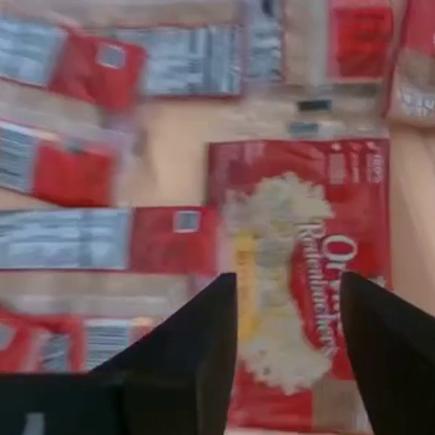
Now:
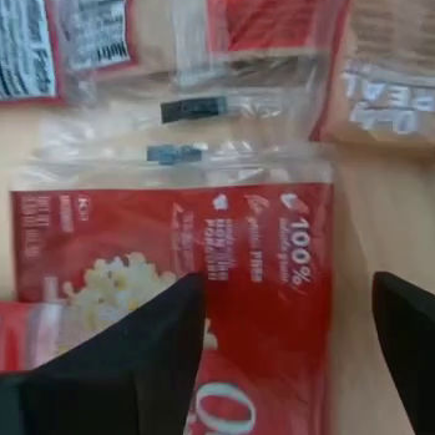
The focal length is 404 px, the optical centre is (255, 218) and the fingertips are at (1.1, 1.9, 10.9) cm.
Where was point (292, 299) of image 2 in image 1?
[373, 190]
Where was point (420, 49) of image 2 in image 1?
[428, 82]
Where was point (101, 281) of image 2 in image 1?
[267, 189]
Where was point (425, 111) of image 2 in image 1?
[430, 108]
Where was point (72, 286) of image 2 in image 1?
[246, 193]
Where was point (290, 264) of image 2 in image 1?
[372, 174]
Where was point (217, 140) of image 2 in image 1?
[328, 120]
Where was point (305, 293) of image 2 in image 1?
[380, 186]
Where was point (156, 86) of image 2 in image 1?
[295, 92]
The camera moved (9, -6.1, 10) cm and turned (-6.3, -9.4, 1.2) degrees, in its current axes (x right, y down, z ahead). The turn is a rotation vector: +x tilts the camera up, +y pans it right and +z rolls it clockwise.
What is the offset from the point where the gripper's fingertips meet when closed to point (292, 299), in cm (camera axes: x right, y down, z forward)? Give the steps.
Same point in image 1: (373, 190)
Lens distortion: small
Without the rotation = (373, 190) rotated by (6.3, 9.4, -1.2) degrees = (451, 138)
Disparity in y = 138 - 299 = -161 px
Pixels from centre = 138 - 218 = -80 px
Depth = (focal length × move down - pixels from centre × move ahead) / disparity = (404 × (-6.1) - (-80) × 10) / (-161) = (-2464.4 - (-800)) / (-161) = -1664.4 / (-161) = 10.3 cm
Right of the camera = (x - centre x) × depth / focal length = (292 - 255) × 10.3 / 404 = 0.9 cm
Down from the camera = (y - centre y) × depth / focal length = (299 - 218) × 10.3 / 404 = 2.1 cm
From the fingertips = (right, down, depth) - fingertips = (0.9, 2.1, 10.3) - (1.1, 1.9, 10.9) = (-0.2, 0.2, -0.6) cm
If I closed now, would that point be between the fingertips? yes
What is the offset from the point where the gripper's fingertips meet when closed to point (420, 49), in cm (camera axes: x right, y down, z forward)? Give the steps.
Same point in image 1: (428, 82)
Lens distortion: small
Without the rotation = (428, 82) rotated by (6.3, 9.4, -1.2) degrees = (520, 10)
Disparity in x = 520 - 420 = 100 px
Pixels from centre = 520 - 255 = 265 px
Depth = (focal length × move right - pixels from centre × move ahead) / disparity = (404 × 9 - 265 × 10) / 100 = (3636 - 2650) / 100 = 986 / 100 = 9.9 cm
Right of the camera = (x - centre x) × depth / focal length = (420 - 255) × 9.9 / 404 = 4.0 cm
Down from the camera = (y - centre y) × depth / focal length = (49 - 218) × 9.9 / 404 = -4.1 cm
From the fingertips = (right, down, depth) - fingertips = (4.0, -4.1, 9.9) - (1.1, 1.9, 10.9) = (2.9, -6.0, -1.0) cm
If I closed now, would that point be between the fingertips? no
